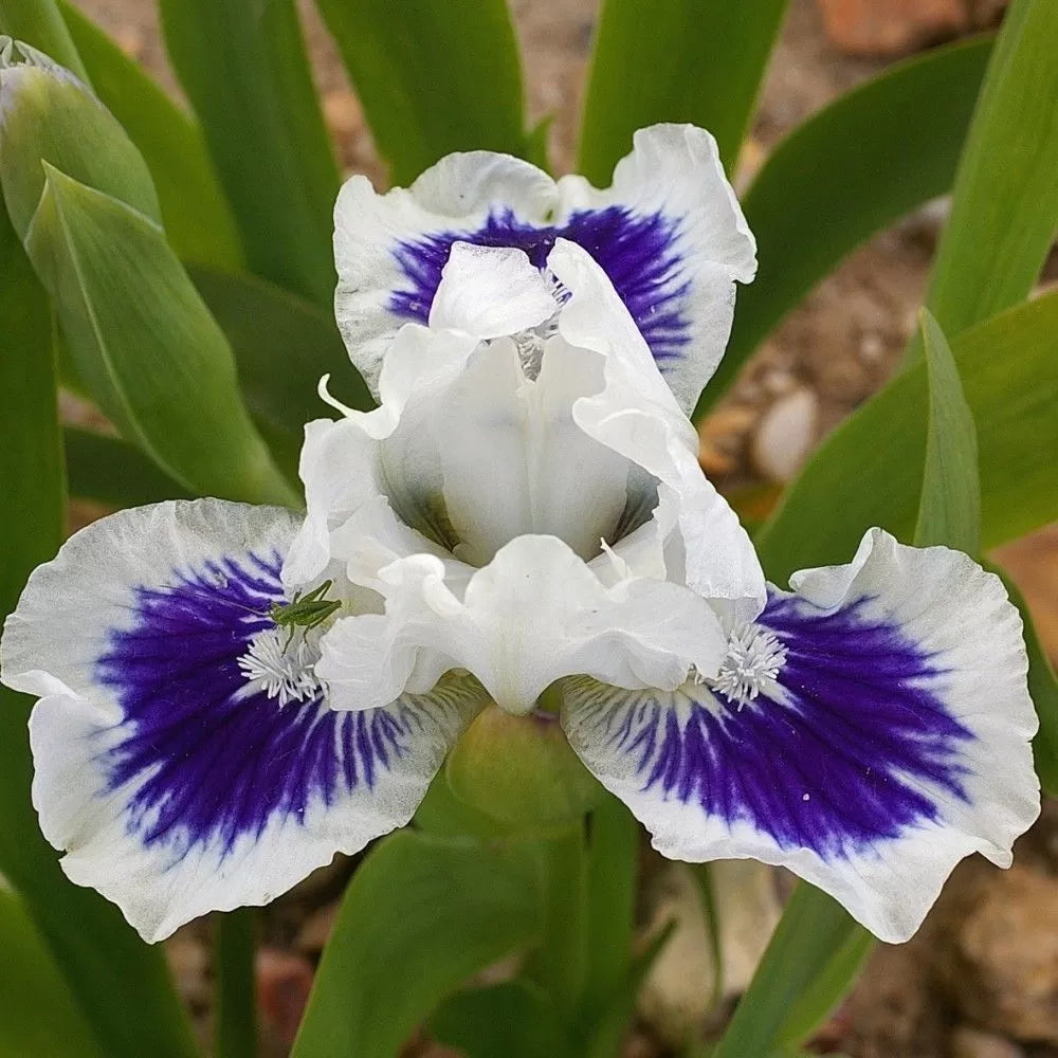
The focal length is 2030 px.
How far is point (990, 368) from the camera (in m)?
0.236
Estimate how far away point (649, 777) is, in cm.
20.3
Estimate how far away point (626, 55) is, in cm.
27.2
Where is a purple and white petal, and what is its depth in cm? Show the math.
Location: (838, 736)
Opposite edges: (601, 779), (1028, 698)
Span in pixels = sqrt((1028 - 601)^2 + (779 - 698)^2) = 435 px
Actual span ≈ 4.3 cm
Distance = focal length * actual span / span in pixels = 2030 * 4.3 / 435 = 20.1 cm
